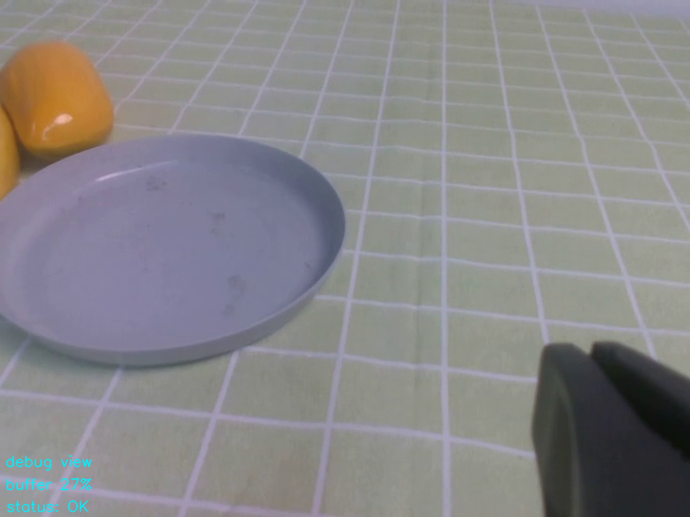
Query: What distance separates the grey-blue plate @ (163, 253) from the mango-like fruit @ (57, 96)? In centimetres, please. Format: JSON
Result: {"result_cm": 13.3}
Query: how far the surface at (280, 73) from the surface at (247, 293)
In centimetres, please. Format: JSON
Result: {"result_cm": 26.1}
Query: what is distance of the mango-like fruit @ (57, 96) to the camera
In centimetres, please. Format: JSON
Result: {"result_cm": 40.1}
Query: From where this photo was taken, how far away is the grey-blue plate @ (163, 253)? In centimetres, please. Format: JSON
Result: {"result_cm": 35.4}
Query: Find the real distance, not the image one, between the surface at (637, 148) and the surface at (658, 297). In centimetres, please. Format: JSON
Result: {"result_cm": 16.0}
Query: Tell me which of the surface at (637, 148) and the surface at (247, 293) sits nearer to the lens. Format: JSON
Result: {"result": "surface at (247, 293)"}
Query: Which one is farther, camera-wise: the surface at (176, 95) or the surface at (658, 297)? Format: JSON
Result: {"result": "surface at (176, 95)"}
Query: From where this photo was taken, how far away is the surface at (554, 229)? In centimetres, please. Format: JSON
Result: {"result_cm": 38.9}
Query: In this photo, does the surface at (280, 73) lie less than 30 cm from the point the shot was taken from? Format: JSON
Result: {"result": false}
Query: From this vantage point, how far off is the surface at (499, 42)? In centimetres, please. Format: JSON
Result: {"result_cm": 59.6}
